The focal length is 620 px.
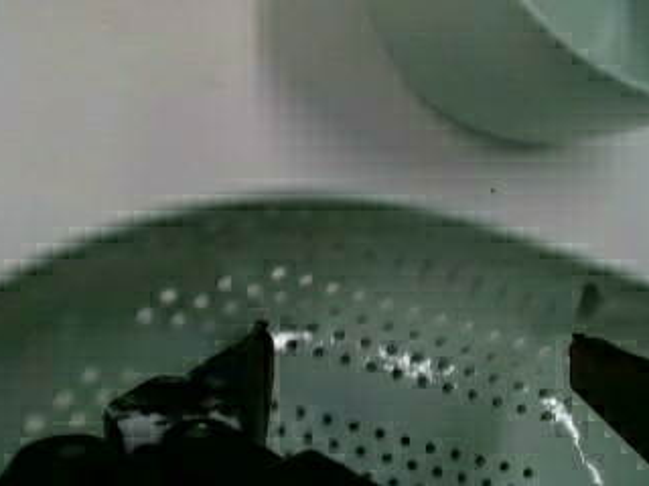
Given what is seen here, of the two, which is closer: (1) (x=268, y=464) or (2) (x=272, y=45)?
(1) (x=268, y=464)

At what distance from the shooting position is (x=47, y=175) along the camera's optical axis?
0.19 metres

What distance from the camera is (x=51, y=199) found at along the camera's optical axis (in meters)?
0.19

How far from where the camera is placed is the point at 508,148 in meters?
0.23

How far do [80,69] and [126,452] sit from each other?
13.9 cm

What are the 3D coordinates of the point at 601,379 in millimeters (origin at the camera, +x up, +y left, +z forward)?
(-33, -67, 155)

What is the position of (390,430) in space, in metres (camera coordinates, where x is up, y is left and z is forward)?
(-0.058, -0.020, 0.194)

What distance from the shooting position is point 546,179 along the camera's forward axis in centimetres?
23.5

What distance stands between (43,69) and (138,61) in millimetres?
30

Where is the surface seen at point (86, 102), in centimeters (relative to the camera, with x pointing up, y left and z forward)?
(4.5, 7.6, 19.6)

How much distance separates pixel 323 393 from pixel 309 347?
0.01 metres

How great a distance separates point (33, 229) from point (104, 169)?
0.094 feet

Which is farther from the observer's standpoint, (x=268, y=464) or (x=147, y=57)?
(x=147, y=57)

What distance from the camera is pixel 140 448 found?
0.10m

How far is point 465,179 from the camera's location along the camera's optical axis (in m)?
0.23

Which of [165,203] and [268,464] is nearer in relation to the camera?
[268,464]

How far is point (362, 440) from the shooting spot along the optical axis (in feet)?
0.63

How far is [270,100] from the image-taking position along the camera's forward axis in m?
0.21

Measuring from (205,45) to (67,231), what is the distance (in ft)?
0.24

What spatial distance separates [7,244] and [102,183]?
0.112 ft

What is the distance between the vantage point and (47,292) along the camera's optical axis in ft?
0.60
